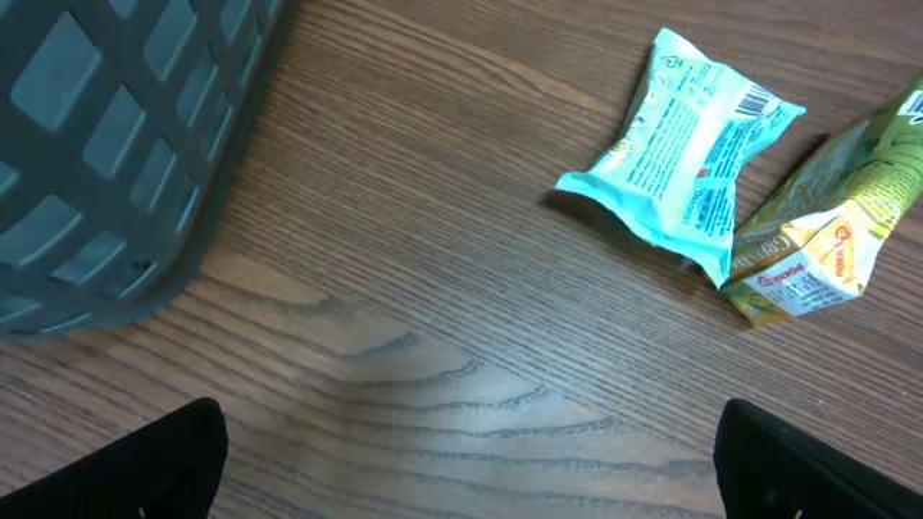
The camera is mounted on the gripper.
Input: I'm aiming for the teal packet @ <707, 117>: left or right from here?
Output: right
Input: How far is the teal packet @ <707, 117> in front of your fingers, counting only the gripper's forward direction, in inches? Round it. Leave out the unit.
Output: 7
